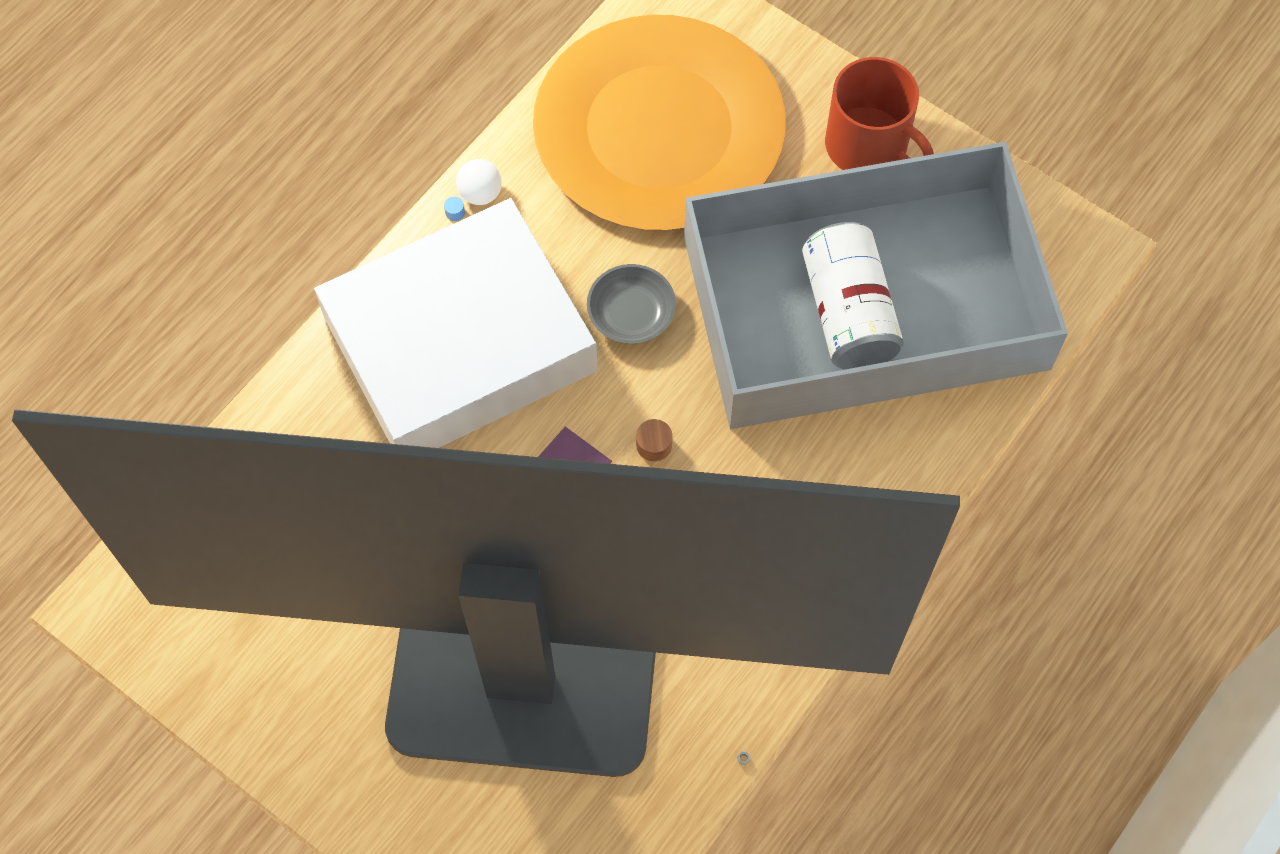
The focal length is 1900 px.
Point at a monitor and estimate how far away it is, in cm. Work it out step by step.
Position in the image: (508, 569)
Endpoints: (129, 576), (900, 646)
Size in pixels = √((900 − 129)² + (646 − 576)²) = 774 px
Actual size ≈ 59.7 cm
Distance from the camera = focal length × actual size / size in pixels = 1900 × 59.7 / 774 = 146.6 cm
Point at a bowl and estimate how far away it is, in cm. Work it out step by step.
Position in the image: (631, 303)
Endpoints: (587, 303), (675, 303)
Size in pixels = 675 − 587 = 88 px
Actual size ≈ 8.1 cm
Distance from the camera = focal length × actual size / size in pixels = 1900 × 8.1 / 88 = 174.9 cm
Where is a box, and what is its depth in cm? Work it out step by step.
Position in the image: (458, 329)
Endpoints: (356, 377), (558, 280)
Size in pixels = √((558 − 356)² + (377 − 280)²) = 224 px
Actual size ≈ 20.0 cm
Distance from the camera = focal length × actual size / size in pixels = 1900 × 20.0 / 224 = 169.6 cm
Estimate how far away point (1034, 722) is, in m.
2.451
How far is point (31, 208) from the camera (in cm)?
275.9
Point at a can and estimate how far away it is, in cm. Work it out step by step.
Position in the image: (852, 295)
Endpoints: (833, 224), (870, 364)
Size in pixels = √((870 − 833)² + (364 − 224)²) = 145 px
Actual size ≈ 13.1 cm
Distance from the camera = focal length × actual size / size in pixels = 1900 × 13.1 / 145 = 171.7 cm
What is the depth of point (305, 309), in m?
2.692
